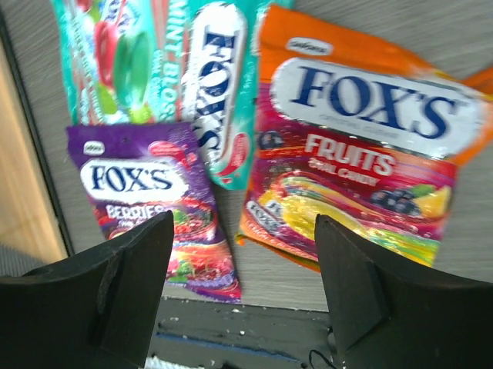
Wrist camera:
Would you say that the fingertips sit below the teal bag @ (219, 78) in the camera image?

Yes

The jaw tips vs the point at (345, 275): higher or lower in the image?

Higher

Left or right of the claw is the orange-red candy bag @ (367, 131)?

Right

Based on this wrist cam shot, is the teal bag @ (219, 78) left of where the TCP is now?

Yes

